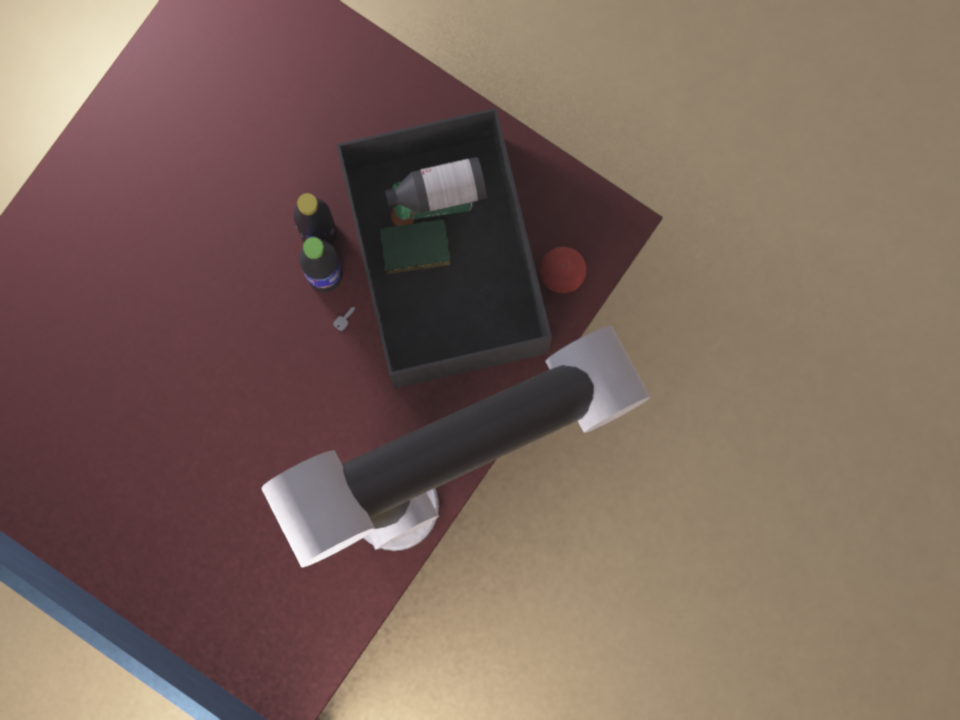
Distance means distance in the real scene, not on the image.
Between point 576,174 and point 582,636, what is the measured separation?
3.213ft

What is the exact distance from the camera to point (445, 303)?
10.737ft

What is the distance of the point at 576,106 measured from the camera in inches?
155.60

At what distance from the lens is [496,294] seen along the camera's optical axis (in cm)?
327.5

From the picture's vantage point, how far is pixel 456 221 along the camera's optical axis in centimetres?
329.2

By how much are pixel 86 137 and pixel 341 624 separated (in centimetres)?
91.7

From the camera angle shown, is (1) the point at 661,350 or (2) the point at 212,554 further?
(1) the point at 661,350

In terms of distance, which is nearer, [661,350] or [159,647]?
[159,647]

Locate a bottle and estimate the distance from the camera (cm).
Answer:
(314, 219), 311.5 cm

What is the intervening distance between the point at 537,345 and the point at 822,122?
43.11 inches

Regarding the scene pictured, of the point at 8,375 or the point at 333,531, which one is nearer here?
the point at 333,531

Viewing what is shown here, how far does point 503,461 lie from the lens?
3854mm

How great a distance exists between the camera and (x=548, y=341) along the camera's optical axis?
3127 mm

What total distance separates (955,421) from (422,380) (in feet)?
3.947

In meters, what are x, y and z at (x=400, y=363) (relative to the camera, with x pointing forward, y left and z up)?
(3.259, 0.131, -0.006)

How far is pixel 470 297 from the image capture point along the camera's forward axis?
3.274 m

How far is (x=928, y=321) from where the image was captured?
3.892 m

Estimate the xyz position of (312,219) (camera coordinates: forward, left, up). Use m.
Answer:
(3.111, 0.263, 0.221)
